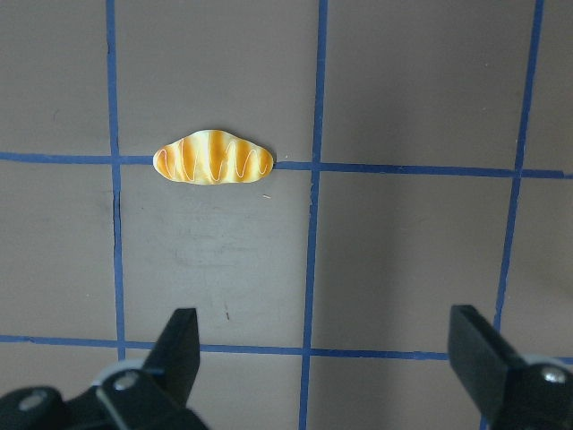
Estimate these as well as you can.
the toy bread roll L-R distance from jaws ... left: 11 cm
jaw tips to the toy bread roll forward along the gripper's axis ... 34 cm
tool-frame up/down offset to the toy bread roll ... up: 3 cm
